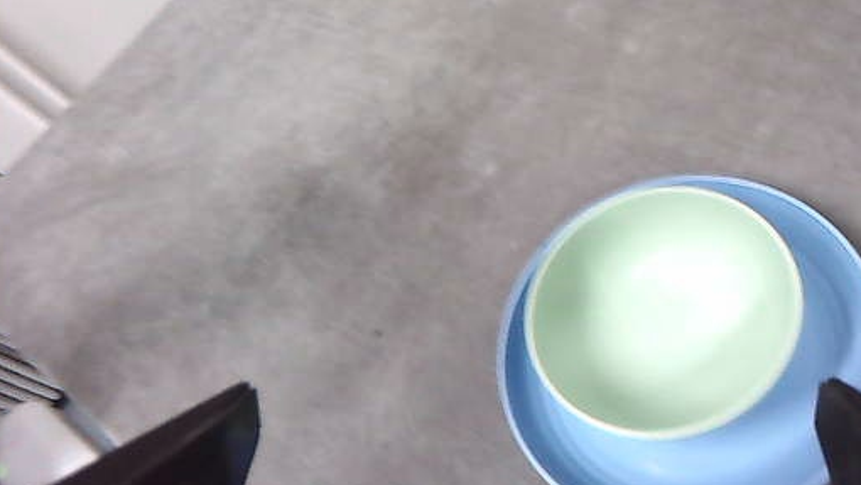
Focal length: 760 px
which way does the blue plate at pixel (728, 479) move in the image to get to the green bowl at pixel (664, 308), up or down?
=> up
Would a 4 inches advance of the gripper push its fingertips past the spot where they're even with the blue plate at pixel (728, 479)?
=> No.
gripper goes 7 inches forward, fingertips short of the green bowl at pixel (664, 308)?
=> Yes.
